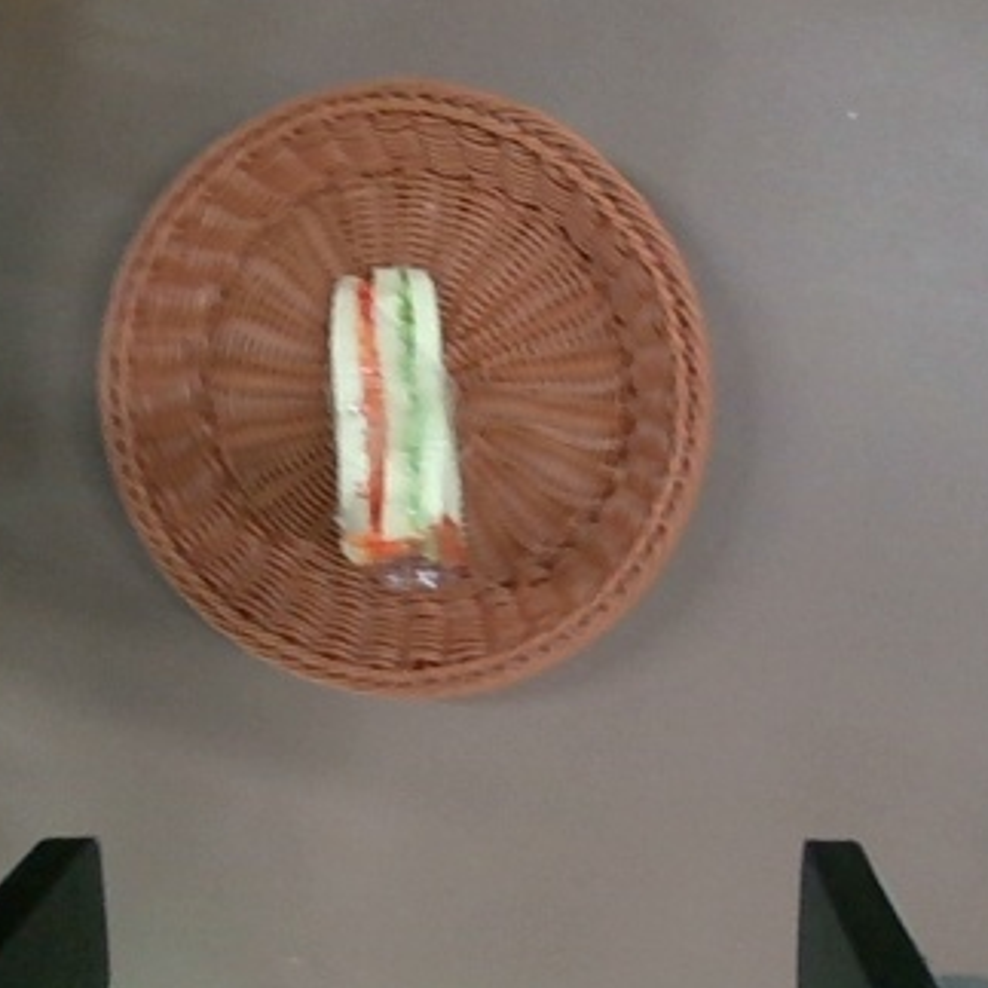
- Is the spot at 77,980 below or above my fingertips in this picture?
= Below
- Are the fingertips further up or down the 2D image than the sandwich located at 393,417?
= Down
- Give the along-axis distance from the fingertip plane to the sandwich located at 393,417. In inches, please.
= 14.8
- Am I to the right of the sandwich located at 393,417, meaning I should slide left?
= Yes
